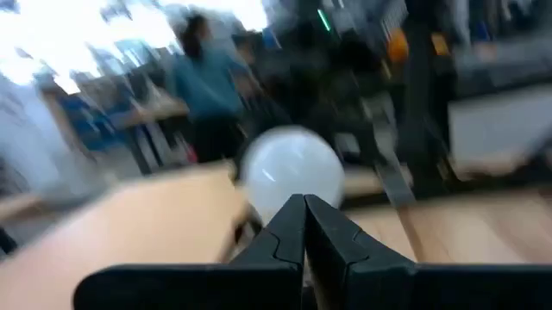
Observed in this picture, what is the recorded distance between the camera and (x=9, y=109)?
3.429 m

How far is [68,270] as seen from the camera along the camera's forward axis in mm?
668

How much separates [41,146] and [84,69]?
3.864 feet

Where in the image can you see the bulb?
(291, 168)

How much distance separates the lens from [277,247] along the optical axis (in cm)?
6.4

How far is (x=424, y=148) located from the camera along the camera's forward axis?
52.1 cm

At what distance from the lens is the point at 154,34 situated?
3767 millimetres

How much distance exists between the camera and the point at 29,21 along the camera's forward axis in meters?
3.524

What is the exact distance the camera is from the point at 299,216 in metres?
0.083

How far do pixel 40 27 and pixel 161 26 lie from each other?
149.4 cm

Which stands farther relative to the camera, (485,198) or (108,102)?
(108,102)

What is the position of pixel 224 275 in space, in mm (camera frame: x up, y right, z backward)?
(-14, -7, -34)

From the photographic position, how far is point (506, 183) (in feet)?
1.712

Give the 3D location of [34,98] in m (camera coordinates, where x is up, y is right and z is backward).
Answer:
(0.793, -3.271, -3.712)

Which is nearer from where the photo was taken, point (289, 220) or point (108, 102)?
point (289, 220)

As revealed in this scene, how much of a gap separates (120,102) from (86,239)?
363.3 cm

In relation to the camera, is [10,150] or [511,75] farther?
[10,150]

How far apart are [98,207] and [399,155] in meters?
1.069
